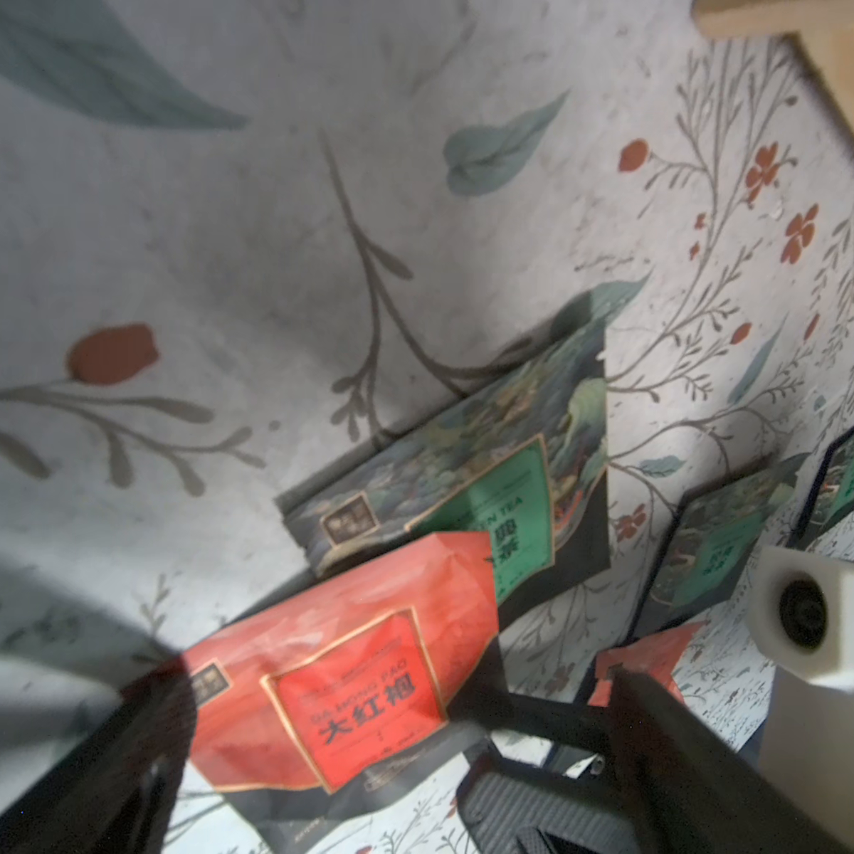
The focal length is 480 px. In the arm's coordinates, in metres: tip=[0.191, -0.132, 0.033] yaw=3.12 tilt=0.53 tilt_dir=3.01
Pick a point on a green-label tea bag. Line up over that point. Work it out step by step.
Green-label tea bag: pixel (457, 482)
Spot straight below the gripper: (355, 628)
Gap right in the image ≈ 0.026 m
Gap up in the image ≈ 0.029 m
Image right, in the arm's axes = (cos(yaw), sin(yaw)) = (cos(3.12), sin(3.12)) = (-1.000, 0.022)
Image up, in the arm's axes = (-sin(yaw), cos(yaw)) = (-0.022, -1.000)
Move = gap right × image right + gap up × image up = 0.026 × (-1.000, 0.022) + 0.029 × (-0.022, -1.000) = (-0.027, -0.028) m
Target = tip + move = (0.191, -0.132) + (-0.027, -0.028) = (0.164, -0.160) m
Length of the move = √((-0.027)² + (-0.028)²) = 0.039 m
Lined up before the move (within 0.02 m)? 0.039 ≥ 0.02, so no
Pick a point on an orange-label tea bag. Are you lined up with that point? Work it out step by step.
Orange-label tea bag: pixel (346, 667)
Spot straight below the gripper: (355, 628)
Gap right in the image ≈ -0.003 m
Gap up in the image ≈ -0.011 m
Image right, in the arm's axes = (cos(yaw), sin(yaw)) = (cos(3.12), sin(3.12)) = (-1.000, 0.022)
Image up, in the arm's axes = (-sin(yaw), cos(yaw)) = (-0.022, -1.000)
Move = gap right × image right + gap up × image up = -0.003 × (-1.000, 0.022) + (-0.011) × (-0.022, -1.000) = (0.003, 0.011) m
Target = tip + move = (0.191, -0.132) + (0.003, 0.011) = (0.194, -0.121) m
Length of the move = √(0.003² + 0.011²) = 0.011 m
Lined up (within 0.02 m)? 0.011 < 0.02, so yes
